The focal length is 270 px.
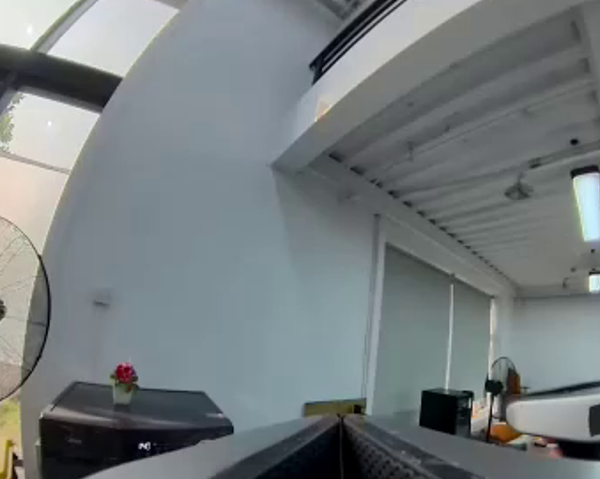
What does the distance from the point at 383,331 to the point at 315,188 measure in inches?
60.04

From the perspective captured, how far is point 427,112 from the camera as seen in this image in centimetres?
160.5

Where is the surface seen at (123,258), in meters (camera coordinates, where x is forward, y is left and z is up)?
(1.352, 0.969, -0.077)

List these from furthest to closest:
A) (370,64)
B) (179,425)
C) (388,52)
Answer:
(370,64) > (388,52) > (179,425)

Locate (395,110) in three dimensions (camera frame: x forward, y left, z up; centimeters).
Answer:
(166.9, -60.9, 88.1)

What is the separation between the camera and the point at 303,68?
7.990 feet

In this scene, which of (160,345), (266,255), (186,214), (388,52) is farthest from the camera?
(266,255)

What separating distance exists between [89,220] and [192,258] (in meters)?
0.612

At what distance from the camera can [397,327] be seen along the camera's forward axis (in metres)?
2.584

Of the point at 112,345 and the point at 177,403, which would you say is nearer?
the point at 177,403

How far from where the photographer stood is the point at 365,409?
1860mm

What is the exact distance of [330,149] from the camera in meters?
2.168

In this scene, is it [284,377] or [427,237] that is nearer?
[284,377]

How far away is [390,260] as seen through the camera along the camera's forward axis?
2.729 meters

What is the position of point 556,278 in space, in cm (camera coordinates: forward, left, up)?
(344.4, -450.7, -50.3)

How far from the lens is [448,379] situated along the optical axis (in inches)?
116.88

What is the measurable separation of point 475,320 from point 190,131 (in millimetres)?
4549

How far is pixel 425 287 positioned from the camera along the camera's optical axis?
9.915ft

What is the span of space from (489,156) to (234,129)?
6.213ft

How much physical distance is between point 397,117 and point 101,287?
2.059 meters

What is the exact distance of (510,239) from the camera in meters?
2.772

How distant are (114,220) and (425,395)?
2904mm

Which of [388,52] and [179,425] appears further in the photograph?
[388,52]
